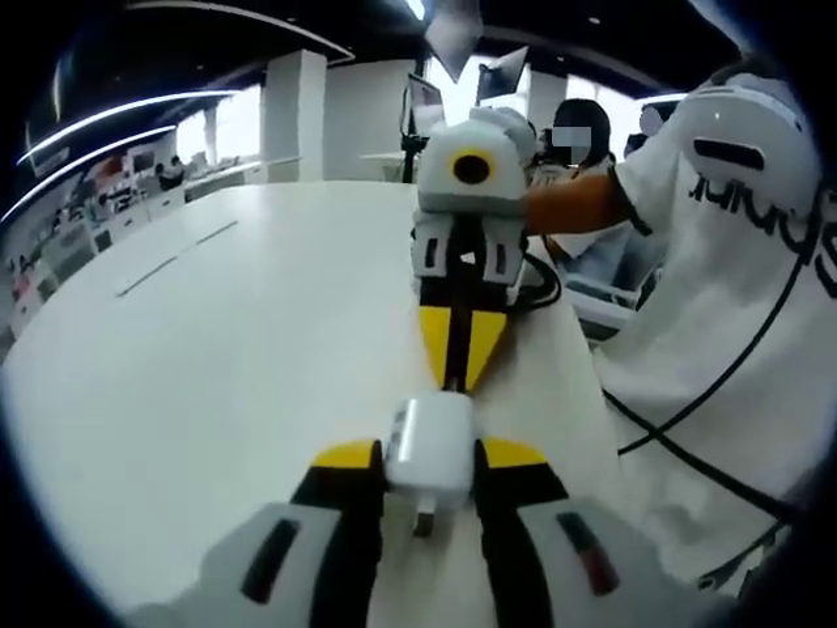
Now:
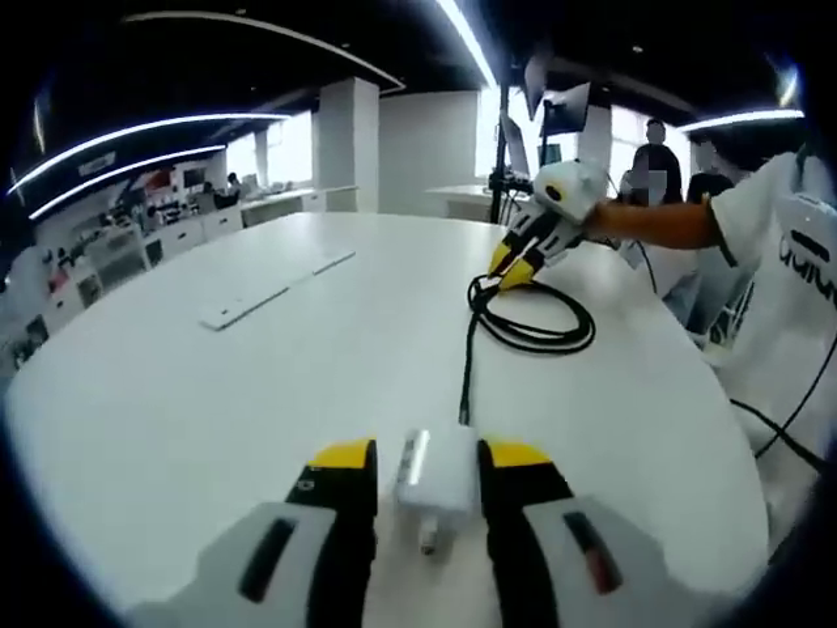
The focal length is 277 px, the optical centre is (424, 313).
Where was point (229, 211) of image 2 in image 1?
[173, 192]
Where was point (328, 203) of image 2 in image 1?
[270, 175]
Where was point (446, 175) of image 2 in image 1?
[391, 142]
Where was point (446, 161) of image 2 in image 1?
[392, 128]
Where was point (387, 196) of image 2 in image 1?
[332, 165]
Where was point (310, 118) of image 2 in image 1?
[259, 91]
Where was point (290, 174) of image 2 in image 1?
[239, 149]
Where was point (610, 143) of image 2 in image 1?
hidden
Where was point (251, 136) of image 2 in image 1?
[201, 114]
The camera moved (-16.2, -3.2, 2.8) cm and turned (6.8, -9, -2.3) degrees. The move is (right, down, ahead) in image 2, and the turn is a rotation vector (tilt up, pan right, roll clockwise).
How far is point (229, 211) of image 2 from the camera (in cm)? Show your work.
In image 1: (173, 192)
Lens distortion: too large to triangulate
Depth by eye ≈ 182.3 cm
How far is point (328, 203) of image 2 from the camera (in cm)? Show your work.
In image 1: (270, 175)
Lens distortion: too large to triangulate
Depth by eye ≈ 344.2 cm
